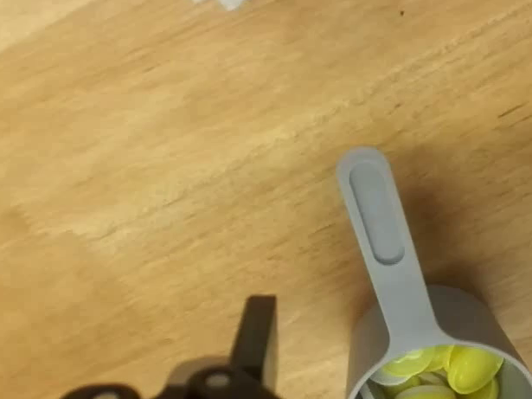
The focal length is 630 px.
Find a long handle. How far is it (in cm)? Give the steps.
Location: (366, 180)
Edges: (362, 256), (412, 240)
Size in the image = √((412 - 362)² + (256 - 240)²) = 52 px
Actual size ≈ 1.9 cm
Distance from the camera = focal length × actual size / size in the image = 630 × 1.9 / 52 = 23.0 cm
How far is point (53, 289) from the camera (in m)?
0.31
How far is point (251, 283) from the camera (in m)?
0.31
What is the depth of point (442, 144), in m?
0.28
